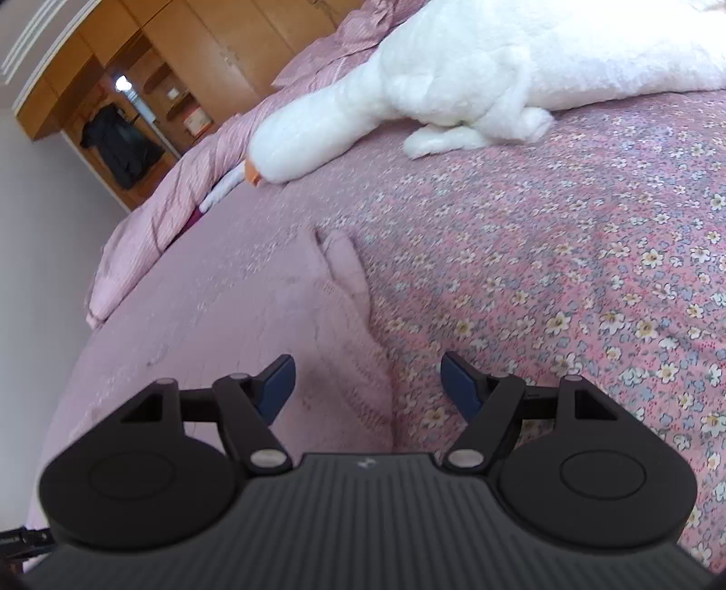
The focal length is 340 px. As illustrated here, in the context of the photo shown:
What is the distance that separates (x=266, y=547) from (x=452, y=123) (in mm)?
329

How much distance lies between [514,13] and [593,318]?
252 mm

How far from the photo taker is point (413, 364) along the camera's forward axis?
16.8cm

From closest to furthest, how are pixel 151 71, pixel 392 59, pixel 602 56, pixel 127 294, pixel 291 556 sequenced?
pixel 291 556, pixel 602 56, pixel 392 59, pixel 127 294, pixel 151 71

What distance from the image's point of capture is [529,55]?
7.99 inches

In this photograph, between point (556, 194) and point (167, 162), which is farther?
point (167, 162)

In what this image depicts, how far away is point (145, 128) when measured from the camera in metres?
2.49

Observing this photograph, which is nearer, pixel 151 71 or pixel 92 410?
pixel 92 410

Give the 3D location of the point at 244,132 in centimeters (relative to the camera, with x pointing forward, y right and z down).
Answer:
(92.6, -38.7, -47.2)

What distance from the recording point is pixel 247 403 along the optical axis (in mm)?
76

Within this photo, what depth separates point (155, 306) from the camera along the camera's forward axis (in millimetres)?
574

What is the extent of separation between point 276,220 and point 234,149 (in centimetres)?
66.6

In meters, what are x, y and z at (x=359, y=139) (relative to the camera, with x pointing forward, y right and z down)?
(0.453, -0.015, -0.206)

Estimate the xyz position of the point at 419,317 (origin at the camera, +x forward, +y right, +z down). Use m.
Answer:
(0.187, 0.028, 0.019)

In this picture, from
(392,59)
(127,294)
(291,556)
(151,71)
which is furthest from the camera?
(151,71)

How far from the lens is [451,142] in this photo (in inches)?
11.72

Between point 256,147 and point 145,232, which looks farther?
point 145,232

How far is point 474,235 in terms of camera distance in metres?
0.21

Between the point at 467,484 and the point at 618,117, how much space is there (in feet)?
0.97

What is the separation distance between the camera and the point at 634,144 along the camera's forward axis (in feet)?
0.56

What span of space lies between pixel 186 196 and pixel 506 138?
3.352ft

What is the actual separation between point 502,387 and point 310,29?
2767 millimetres

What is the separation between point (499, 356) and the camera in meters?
0.14
